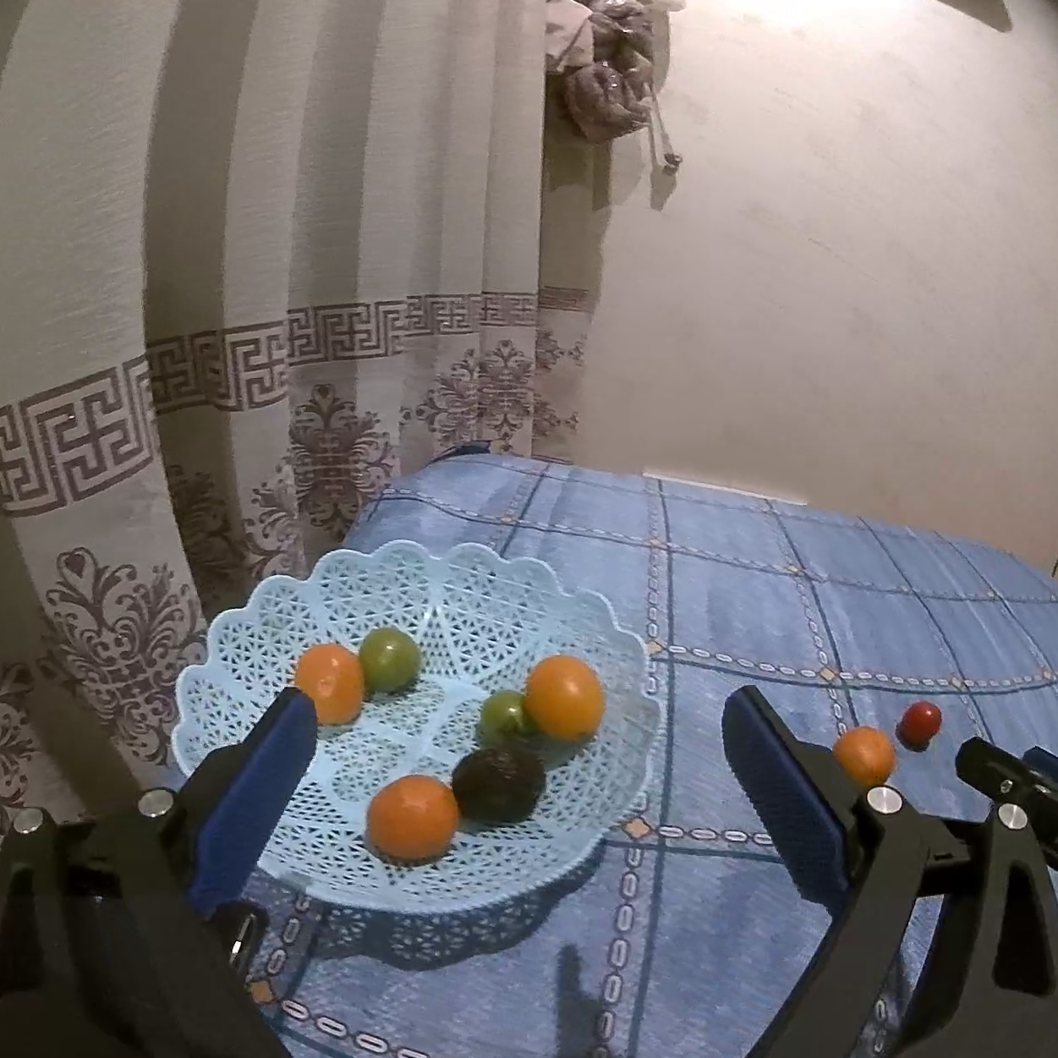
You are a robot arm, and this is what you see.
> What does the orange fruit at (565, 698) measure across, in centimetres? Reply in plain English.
To fit around the orange fruit at (565, 698), the fingers should spread 3.8cm.
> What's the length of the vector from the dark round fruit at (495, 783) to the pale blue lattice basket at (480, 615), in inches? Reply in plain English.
As the crow flies, the dark round fruit at (495, 783) to the pale blue lattice basket at (480, 615) is 4.8in.
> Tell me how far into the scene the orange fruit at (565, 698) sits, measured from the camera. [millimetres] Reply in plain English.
The orange fruit at (565, 698) appears at a camera distance of 227mm.
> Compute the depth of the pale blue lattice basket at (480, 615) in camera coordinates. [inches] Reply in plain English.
Along the camera's viewing axis, the pale blue lattice basket at (480, 615) is 12.0in out.
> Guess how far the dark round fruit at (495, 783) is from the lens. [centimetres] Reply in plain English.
Along the camera's viewing axis, the dark round fruit at (495, 783) is 19.7cm out.
